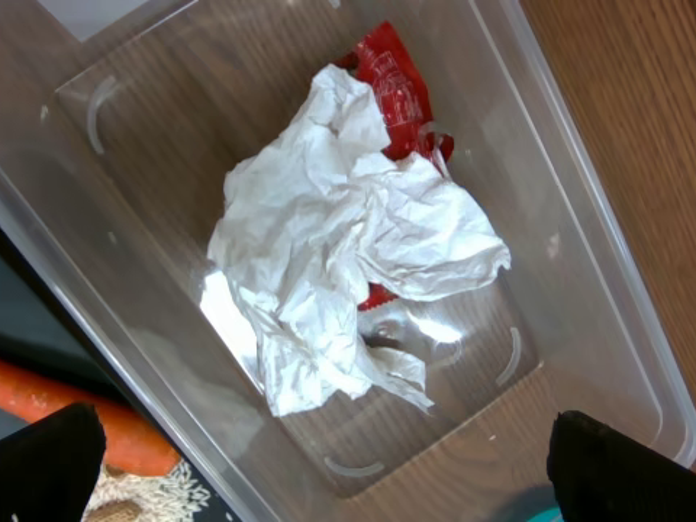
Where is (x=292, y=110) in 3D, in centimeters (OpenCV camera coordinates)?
(-3.0, -8.0, 25.1)

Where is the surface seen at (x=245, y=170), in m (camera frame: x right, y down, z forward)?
(-0.045, -0.039, 0.204)

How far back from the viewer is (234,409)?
271 millimetres

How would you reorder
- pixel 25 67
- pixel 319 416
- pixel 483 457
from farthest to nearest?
pixel 483 457, pixel 319 416, pixel 25 67

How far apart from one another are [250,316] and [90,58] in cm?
15.0

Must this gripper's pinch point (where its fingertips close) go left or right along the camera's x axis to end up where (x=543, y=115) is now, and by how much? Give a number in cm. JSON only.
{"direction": "right", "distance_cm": 8.1}

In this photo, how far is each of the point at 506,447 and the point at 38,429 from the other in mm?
307

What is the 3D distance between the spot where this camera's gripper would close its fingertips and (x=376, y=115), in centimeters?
14.7

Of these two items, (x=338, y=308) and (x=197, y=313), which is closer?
(x=338, y=308)

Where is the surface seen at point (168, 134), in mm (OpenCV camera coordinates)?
(-92, -65, 238)

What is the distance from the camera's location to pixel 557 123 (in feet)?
0.61

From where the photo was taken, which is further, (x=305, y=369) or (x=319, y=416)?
(x=319, y=416)

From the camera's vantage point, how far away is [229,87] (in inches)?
9.51

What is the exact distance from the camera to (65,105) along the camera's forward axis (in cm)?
22.5

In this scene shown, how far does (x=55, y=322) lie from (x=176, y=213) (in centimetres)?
8.3

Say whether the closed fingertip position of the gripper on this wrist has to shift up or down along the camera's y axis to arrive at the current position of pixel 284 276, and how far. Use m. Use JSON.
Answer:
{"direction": "up", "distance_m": 0.027}

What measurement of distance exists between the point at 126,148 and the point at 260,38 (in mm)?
89

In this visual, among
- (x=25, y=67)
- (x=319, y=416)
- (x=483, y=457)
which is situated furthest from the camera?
(x=483, y=457)

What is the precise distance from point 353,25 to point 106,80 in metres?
0.13

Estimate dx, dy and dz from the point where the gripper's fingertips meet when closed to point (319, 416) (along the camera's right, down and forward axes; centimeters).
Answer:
(-1.3, 6.0, 18.9)

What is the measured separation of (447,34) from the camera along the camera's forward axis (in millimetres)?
264

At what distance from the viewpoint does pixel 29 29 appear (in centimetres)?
21.5

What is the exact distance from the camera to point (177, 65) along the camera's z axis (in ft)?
0.77

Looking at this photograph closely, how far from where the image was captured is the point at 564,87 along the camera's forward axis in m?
0.29

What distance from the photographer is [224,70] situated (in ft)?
0.79

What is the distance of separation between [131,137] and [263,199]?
8.2 cm

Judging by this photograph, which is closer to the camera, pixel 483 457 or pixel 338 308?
pixel 338 308
